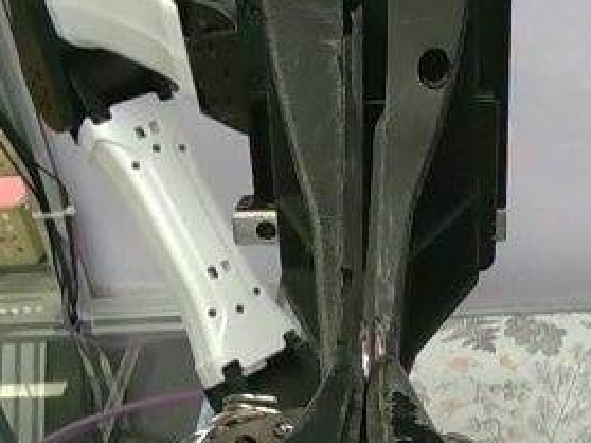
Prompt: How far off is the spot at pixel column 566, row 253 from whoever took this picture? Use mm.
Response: About 849 mm from the camera.

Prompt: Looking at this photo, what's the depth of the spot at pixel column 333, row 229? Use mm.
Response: Roughly 178 mm from the viewpoint.

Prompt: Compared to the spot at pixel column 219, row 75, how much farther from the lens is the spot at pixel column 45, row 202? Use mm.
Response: Roughly 493 mm.

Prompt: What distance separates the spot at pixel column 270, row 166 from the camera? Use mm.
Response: The depth is 239 mm.

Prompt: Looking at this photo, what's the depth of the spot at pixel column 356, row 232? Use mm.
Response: I'd say 182 mm.

